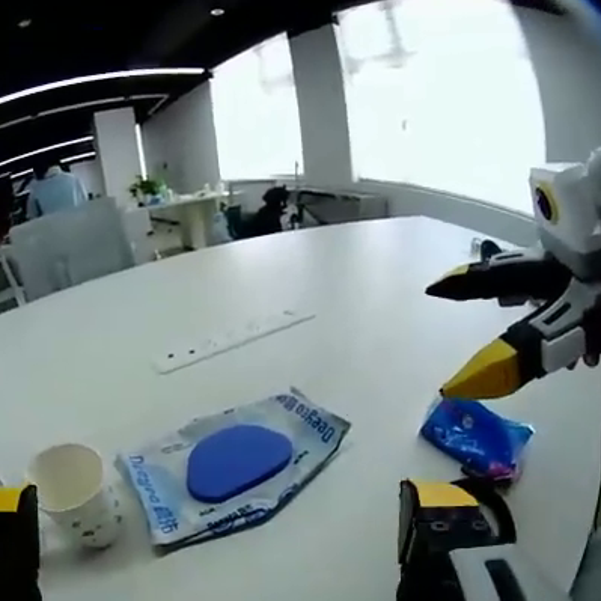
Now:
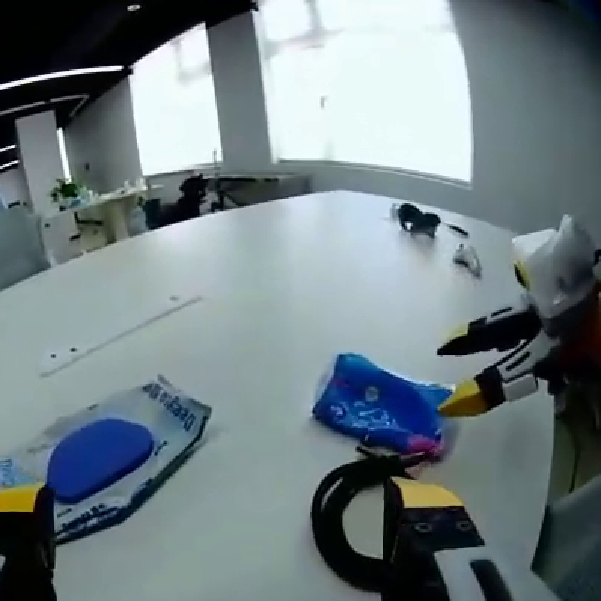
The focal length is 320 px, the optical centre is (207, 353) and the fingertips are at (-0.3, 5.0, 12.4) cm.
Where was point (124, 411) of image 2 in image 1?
[261, 419]
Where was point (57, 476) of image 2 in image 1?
[199, 476]
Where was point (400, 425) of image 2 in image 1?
[489, 451]
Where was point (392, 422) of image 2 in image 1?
[484, 448]
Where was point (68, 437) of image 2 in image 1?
[206, 439]
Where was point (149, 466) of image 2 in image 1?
[291, 472]
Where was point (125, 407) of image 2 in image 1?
[261, 415]
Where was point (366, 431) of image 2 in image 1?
[468, 454]
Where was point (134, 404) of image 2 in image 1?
[270, 413]
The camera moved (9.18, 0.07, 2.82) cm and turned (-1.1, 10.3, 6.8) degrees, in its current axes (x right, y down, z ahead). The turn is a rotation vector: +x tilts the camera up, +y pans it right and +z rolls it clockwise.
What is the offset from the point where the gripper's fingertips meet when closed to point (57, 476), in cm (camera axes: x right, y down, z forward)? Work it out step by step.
Match in image 1: (199, 476)
Lens distortion: too large to triangulate
Depth by eye ≈ 25.2 cm
Right of the camera ≈ -13.6 cm
Down from the camera ≈ 11.2 cm
From the fingertips = (right, down, depth) − fingertips = (-13.6, 11.2, 25.2) − (-0.3, 5.0, 12.4) = (-13.3, 6.2, 12.8) cm
If I closed now, would that point be between the fingertips? no
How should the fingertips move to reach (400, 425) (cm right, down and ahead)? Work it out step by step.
Match in image 1: (489, 451)
Lens distortion: too large to triangulate
Depth by eye ≈ 24.8 cm
Right of the camera ≈ 17.6 cm
Down from the camera ≈ 6.6 cm
From the fingertips = (right, down, depth) − fingertips = (17.6, 6.6, 24.8) − (-0.3, 5.0, 12.4) = (17.9, 1.6, 12.4) cm
If I closed now, would that point be between the fingertips? no
